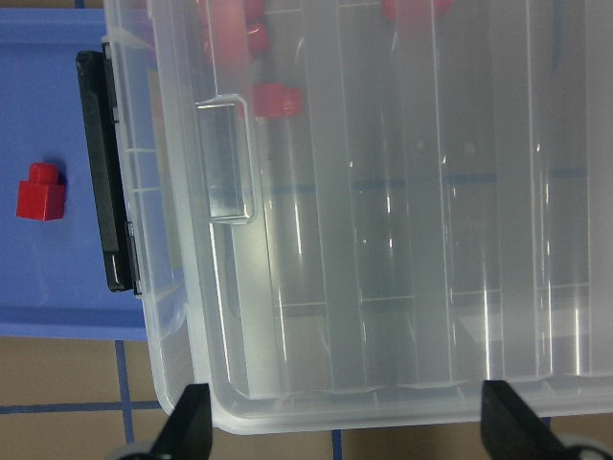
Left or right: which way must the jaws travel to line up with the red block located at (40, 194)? left
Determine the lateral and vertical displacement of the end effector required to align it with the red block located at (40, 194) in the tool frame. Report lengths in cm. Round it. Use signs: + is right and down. (-29, -6)
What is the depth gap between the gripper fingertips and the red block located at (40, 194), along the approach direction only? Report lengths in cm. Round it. 30
